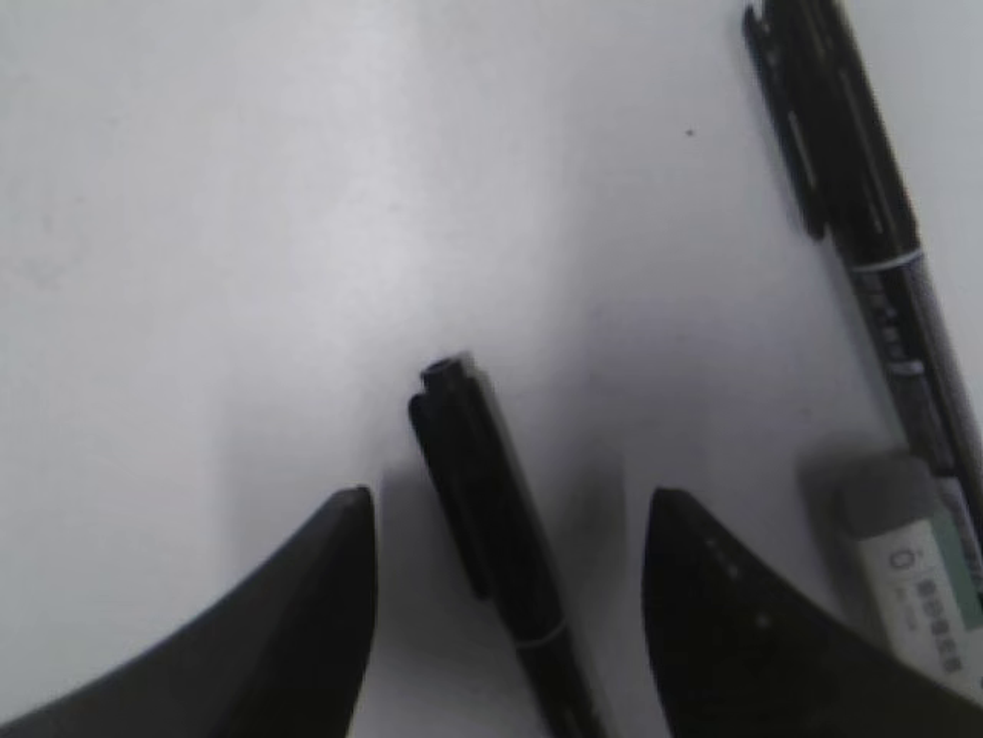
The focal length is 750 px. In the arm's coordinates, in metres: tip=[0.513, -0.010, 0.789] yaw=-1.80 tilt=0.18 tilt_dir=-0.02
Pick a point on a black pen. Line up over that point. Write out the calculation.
Black pen: at (487, 523)
Spot straight below the gripper: (506, 520)
Offset right in the picture ~ -0.004 m
Offset up in the picture ~ -0.001 m
Picture right, in the arm's axes = (cos(yaw), sin(yaw)) = (cos(-1.80), sin(-1.80)) = (-0.227, -0.974)
Picture up, in the arm's axes = (-sin(yaw), cos(yaw)) = (0.974, -0.227)
Move = offset right * picture right + offset up * picture up = -0.004 * (-0.227, -0.974) + (-0.001) * (0.974, -0.227) = (0.000, 0.004) m
Target = tip + move = (0.513, -0.010) + (0.000, 0.004) = (0.513, -0.006) m
Length of the move = sqrt(0.000**2 + 0.004**2) = 0.004 m
Already lined up (within 0.02 m)? 0.004 < 0.02, so yes
